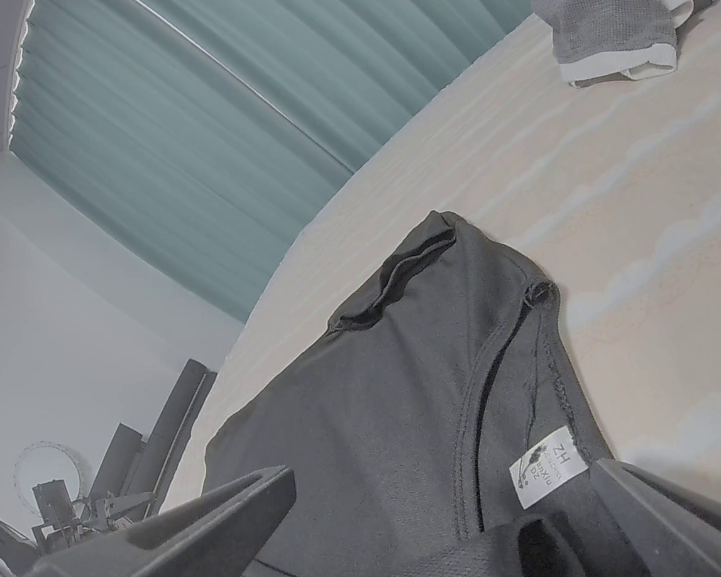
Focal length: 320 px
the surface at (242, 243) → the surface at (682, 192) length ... 2230 mm.
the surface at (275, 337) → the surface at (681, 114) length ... 666 mm.
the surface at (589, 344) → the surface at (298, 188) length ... 1813 mm.
